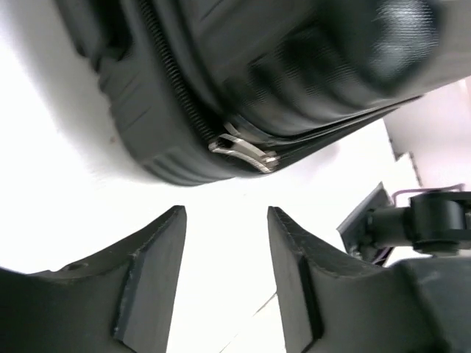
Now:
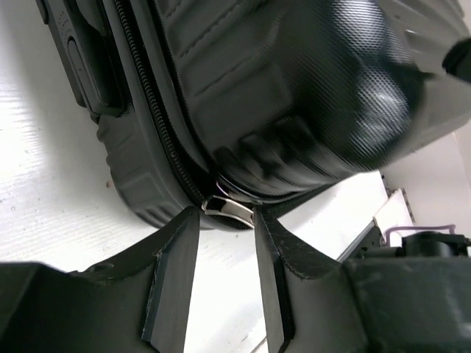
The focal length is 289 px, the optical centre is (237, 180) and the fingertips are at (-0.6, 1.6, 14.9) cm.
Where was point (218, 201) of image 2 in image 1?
[227, 141]
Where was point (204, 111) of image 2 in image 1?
[211, 37]
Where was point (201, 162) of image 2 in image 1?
[209, 97]
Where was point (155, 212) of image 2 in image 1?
[163, 162]
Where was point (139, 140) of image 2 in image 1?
[143, 80]
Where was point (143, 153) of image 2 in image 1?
[149, 96]
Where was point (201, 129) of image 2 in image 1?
[208, 59]
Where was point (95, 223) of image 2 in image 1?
[101, 179]
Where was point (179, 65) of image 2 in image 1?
out of view
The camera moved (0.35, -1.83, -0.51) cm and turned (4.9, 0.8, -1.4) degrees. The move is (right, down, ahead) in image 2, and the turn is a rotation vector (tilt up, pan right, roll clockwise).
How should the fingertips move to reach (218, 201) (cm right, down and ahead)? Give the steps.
In image 1: (227, 141)
Lens distortion: small
With the camera's turn undone = (227, 141) rotated by (-4.9, -0.8, 1.4) degrees = (224, 166)
Disparity in y = 166 − 201 = -35 px
Pixels from centre = 166 − 180 = -14 px
Depth = (focal length × move down − pixels from centre × move ahead) / disparity = (289 × (-1.83) − (-14) × (-0.51)) / (-35) = (-528.87 − 7.14) / (-35) = -536.01 / (-35) = 15.3 cm
Right of the camera = (x − centre x) × depth / focal length = (218 − 237) × 15.3 / 289 = -1.0 cm
Down from the camera = (y − centre y) × depth / focal length = (201 − 180) × 15.3 / 289 = 1.1 cm
From the fingertips = (right, down, depth) − fingertips = (-1.0, 1.1, 15.3) − (-0.6, 1.6, 14.9) = (-0.4, -0.5, 0.4) cm
Between the fingers? maybe
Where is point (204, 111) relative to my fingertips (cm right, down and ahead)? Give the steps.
In image 1: (211, 37)
Lens distortion: small
With the camera's turn undone = (211, 37) rotated by (-4.9, -0.8, 1.4) degrees = (211, 66)
Disparity in y = 66 − 111 = -45 px
Pixels from centre = 66 − 180 = -114 px
Depth = (focal length × move down − pixels from centre × move ahead) / disparity = (289 × (-1.83) − (-114) × (-0.51)) / (-45) = (-528.87 − 58.14) / (-45) = -587.01 / (-45) = 13.0 cm
Right of the camera = (x − centre x) × depth / focal length = (204 − 237) × 13.0 / 289 = -1.5 cm
Down from the camera = (y − centre y) × depth / focal length = (111 − 180) × 13.0 / 289 = -3.1 cm
From the fingertips = (right, down, depth) − fingertips = (-1.5, -3.1, 13.0) − (-0.6, 1.6, 14.9) = (-0.9, -4.7, -1.9) cm
Between the fingers? no
